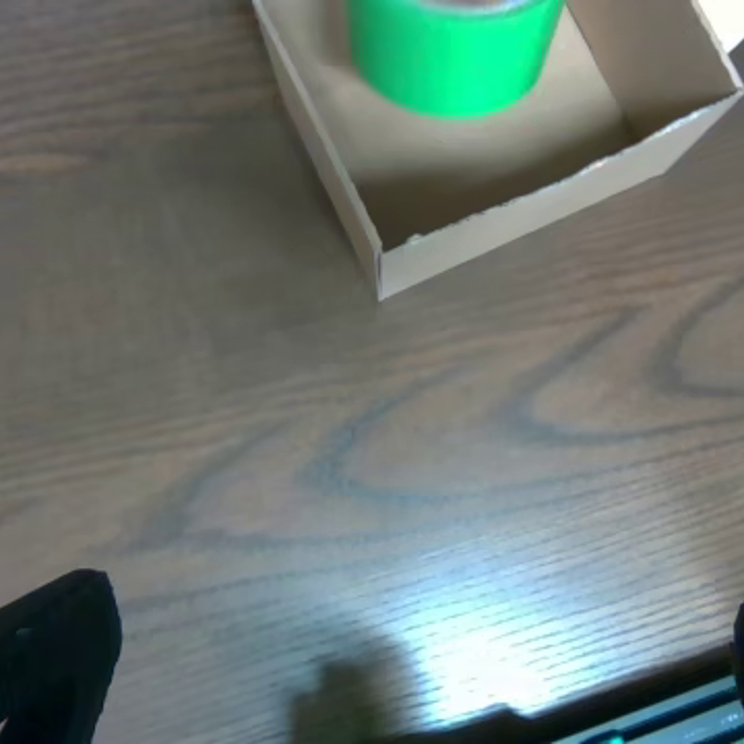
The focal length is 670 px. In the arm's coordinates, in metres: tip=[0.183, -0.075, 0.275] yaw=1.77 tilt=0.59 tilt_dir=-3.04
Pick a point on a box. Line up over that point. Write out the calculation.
Box: at (443, 187)
Going straight down, the gripper lands at: (385, 499)
Gap right in the image ≈ 0.032 m
Gap up in the image ≈ 0.184 m
Image right, in the arm's axes = (cos(yaw), sin(yaw)) = (cos(1.77), sin(1.77)) = (-0.198, 0.980)
Image up, in the arm's axes = (-sin(yaw), cos(yaw)) = (-0.980, -0.198)
Move = gap right × image right + gap up × image up = 0.032 × (-0.198, 0.980) + 0.184 × (-0.980, -0.198) = (-0.187, -0.005) m
New position = tip + move = (0.183, -0.075) + (-0.187, -0.005) = (-0.004, -0.080) m
Length of the move = √((-0.187)² + (-0.005)²) = 0.187 m
Lined up to begin with (within 0.02 m)? 0.187 ≥ 0.02, so no
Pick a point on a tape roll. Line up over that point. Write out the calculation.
Tape roll: at (447, 52)
Going straight down, the gripper lands at: (385, 499)
Gap right in the image ≈ 0.019 m
Gap up in the image ≈ 0.178 m
Image right, in the arm's axes = (cos(yaw), sin(yaw)) = (cos(1.77), sin(1.77)) = (-0.198, 0.980)
Image up, in the arm's axes = (-sin(yaw), cos(yaw)) = (-0.980, -0.198)
Move = gap right × image right + gap up × image up = 0.019 × (-0.198, 0.980) + 0.178 × (-0.980, -0.198) = (-0.178, -0.017) m
New position = tip + move = (0.183, -0.075) + (-0.178, -0.017) = (0.005, -0.092) m
Length of the move = √((-0.178)² + (-0.017)²) = 0.179 m
Lined up to begin with (within 0.02 m)? 0.179 ≥ 0.02, so no
